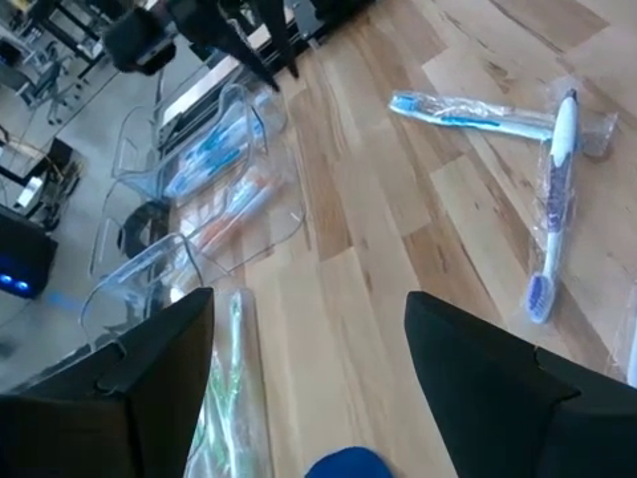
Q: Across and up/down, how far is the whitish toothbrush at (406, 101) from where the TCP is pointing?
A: Right 5.0 inches; up 1.6 inches
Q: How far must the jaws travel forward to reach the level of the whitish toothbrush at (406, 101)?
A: 15.1 inches
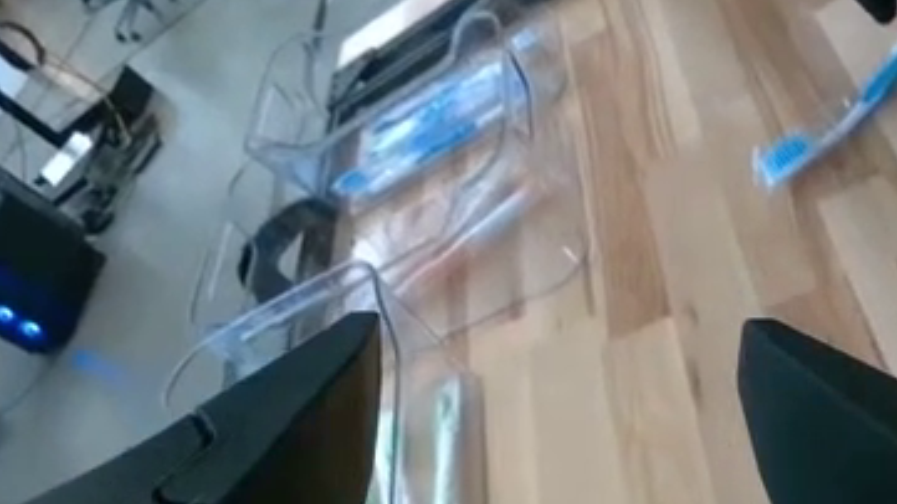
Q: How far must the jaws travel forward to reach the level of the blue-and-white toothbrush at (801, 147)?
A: 13.0 inches
